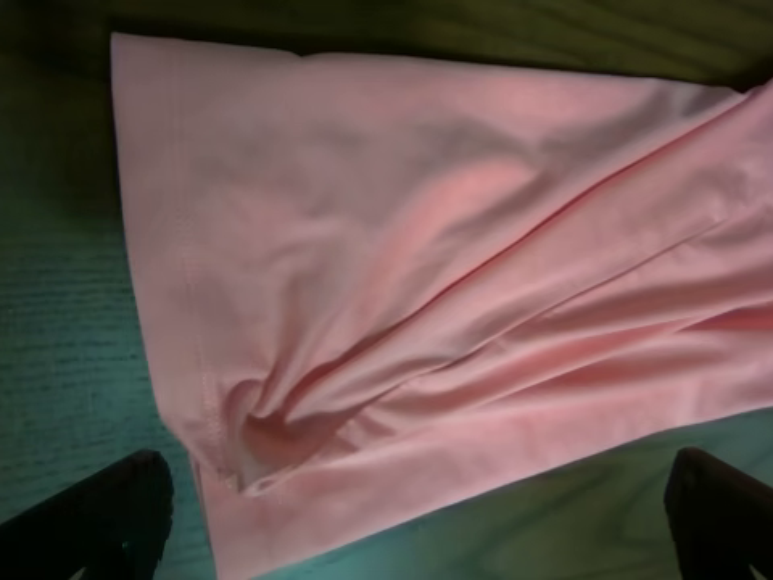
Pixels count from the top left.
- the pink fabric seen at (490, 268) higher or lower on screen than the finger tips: Higher.
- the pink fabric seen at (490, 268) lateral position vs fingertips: Right 3.4 centimetres.
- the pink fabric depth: 22.3 centimetres.
